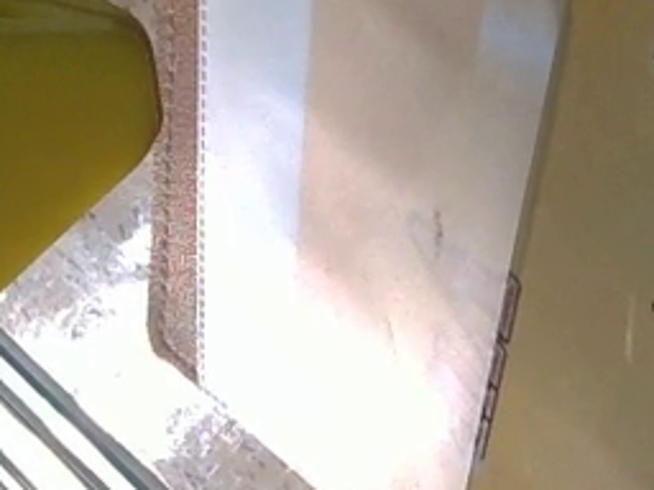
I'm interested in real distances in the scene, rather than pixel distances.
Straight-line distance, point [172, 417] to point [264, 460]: 2.7 centimetres.
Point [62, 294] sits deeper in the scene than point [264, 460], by 3.3 centimetres.
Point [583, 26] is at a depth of 8.5 centimetres.
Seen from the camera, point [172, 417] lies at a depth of 19.6 centimetres.
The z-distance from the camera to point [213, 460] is 19.2 centimetres.
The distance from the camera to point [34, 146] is 10.2 centimetres.
